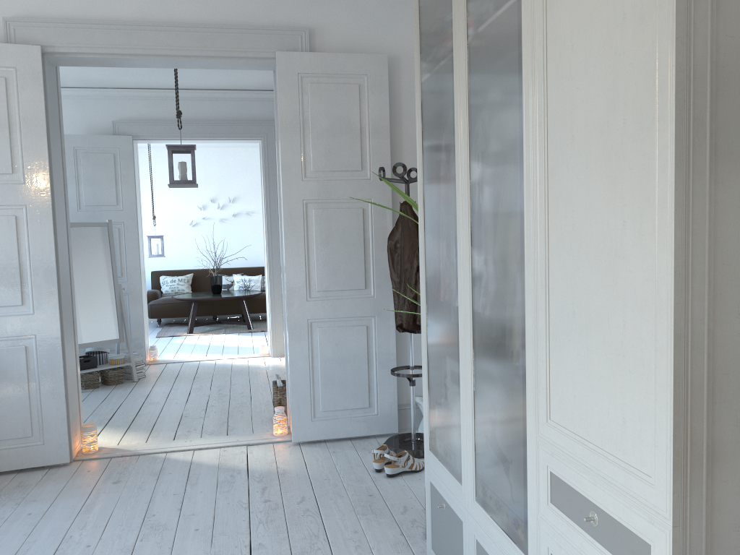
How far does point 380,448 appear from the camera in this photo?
11.6 ft

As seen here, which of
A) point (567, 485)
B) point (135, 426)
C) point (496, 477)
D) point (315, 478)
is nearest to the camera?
point (567, 485)

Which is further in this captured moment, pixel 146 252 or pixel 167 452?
pixel 146 252

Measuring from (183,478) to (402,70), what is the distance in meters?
2.70

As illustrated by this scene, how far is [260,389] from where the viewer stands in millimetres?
5446

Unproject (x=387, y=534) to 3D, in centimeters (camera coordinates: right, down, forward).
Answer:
(7, 103, 270)

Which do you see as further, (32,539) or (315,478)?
(315,478)

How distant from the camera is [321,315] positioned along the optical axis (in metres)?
3.88

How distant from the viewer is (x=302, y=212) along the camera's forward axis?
12.5 ft

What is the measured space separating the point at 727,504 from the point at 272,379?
5.02 metres

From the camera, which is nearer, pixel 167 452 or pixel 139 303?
pixel 167 452

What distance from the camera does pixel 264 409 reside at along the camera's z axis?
4.78 metres

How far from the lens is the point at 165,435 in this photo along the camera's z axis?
4208 mm

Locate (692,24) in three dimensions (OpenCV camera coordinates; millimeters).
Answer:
(484, -398, 962)

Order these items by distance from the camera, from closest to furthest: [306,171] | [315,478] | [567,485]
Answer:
[567,485]
[315,478]
[306,171]

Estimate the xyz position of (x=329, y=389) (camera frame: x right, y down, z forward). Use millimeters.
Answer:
(-246, 616, 3926)

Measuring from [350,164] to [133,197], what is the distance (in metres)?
3.47

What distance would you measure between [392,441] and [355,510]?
0.88m

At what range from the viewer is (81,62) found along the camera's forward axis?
12.2 ft

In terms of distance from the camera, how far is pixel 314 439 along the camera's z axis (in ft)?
12.9

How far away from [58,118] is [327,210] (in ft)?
5.47

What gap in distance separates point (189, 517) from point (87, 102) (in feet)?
16.3

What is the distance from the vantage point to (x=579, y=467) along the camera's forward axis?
1.29 m
